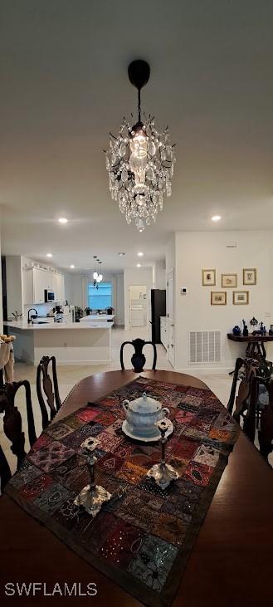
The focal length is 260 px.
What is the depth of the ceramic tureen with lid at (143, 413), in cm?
132.6
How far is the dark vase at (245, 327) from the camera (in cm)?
458.2
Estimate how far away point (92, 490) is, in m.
0.897
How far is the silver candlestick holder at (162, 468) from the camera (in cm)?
101.0
